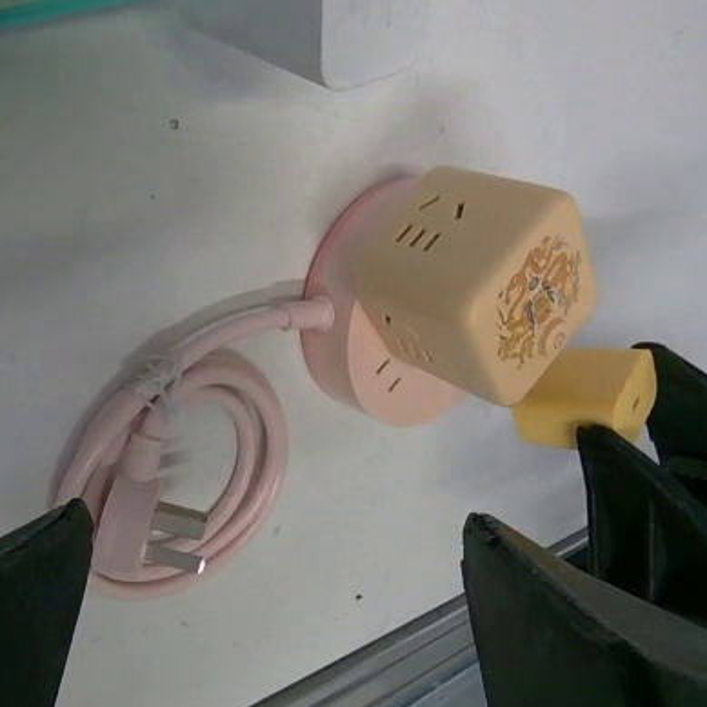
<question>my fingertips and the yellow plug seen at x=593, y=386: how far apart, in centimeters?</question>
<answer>about 16.8cm</answer>
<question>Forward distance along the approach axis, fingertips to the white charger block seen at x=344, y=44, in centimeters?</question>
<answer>about 7.8cm</answer>
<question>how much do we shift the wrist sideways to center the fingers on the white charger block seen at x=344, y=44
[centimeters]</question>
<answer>1.4cm to the right</answer>
